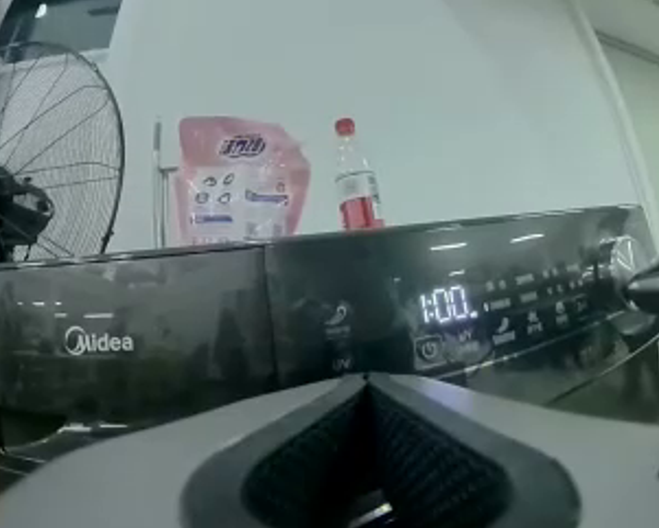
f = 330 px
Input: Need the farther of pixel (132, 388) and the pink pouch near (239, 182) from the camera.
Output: pink pouch near (239, 182)
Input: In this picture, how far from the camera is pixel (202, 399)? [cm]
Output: 17.3
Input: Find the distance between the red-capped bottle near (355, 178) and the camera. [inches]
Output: 18.1
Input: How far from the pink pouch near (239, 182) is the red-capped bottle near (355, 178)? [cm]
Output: 17.5
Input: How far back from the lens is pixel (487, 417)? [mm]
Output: 81
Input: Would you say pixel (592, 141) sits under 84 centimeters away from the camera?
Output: no
